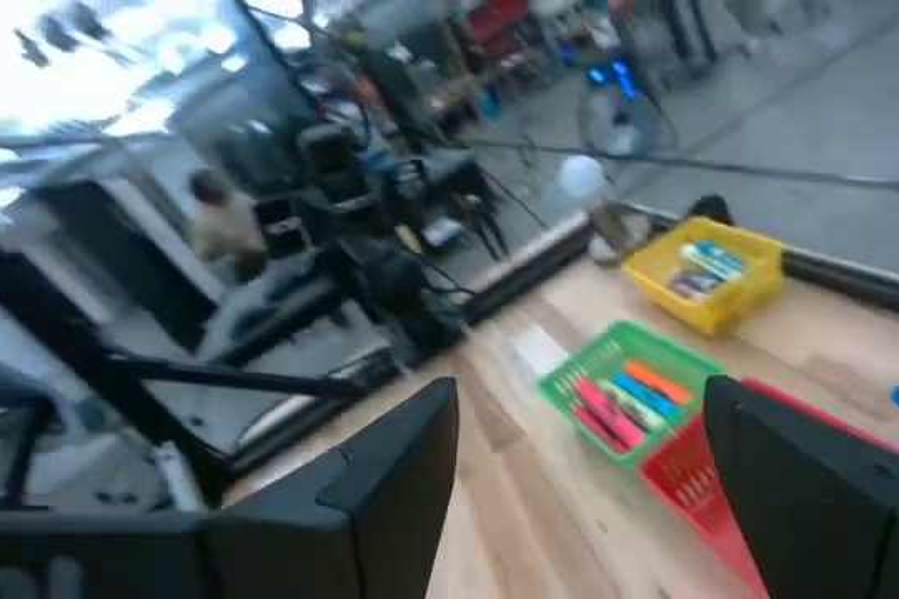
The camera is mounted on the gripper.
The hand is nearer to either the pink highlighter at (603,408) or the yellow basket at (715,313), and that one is the pink highlighter.
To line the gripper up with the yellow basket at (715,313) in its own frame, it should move 0.167 m right and 0.138 m down.
